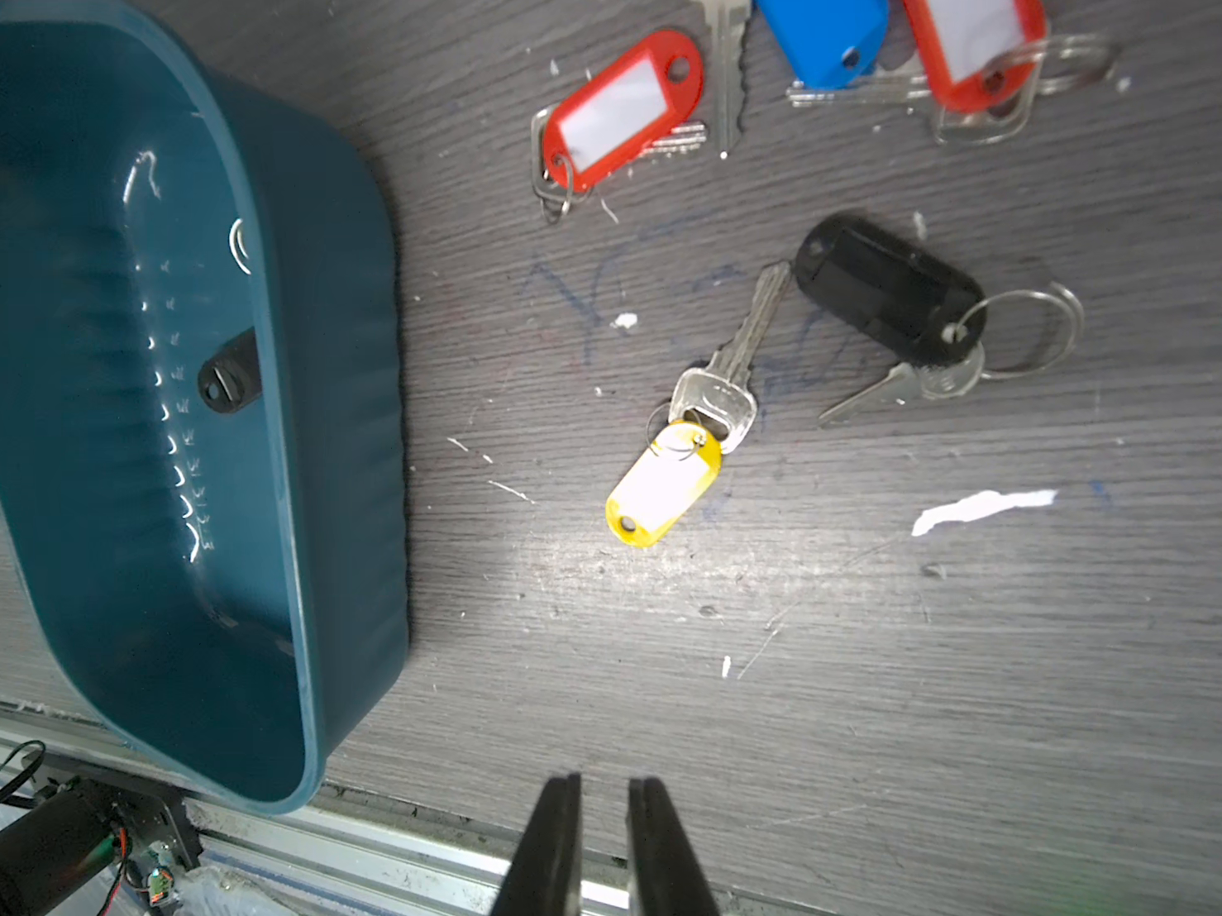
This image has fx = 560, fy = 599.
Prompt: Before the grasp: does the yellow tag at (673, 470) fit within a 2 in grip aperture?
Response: Yep.

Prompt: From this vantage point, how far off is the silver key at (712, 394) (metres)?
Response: 0.170 m.

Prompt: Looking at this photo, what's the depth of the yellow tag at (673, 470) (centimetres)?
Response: 17.7 cm.

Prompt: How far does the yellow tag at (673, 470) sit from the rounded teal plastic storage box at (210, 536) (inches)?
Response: 9.4 in.

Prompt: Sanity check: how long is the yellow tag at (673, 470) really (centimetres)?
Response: 4.8 cm.

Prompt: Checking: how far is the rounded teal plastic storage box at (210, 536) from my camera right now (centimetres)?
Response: 27.2 cm.

